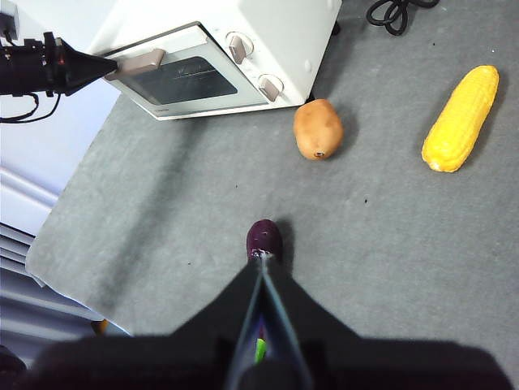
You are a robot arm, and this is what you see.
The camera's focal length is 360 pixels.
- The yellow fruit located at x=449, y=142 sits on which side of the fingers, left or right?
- right
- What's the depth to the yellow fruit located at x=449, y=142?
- That's 0.37 m.
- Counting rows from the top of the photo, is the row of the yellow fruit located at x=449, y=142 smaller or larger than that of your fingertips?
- The row number is smaller for the yellow fruit located at x=449, y=142.
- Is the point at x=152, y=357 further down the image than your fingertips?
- Yes.
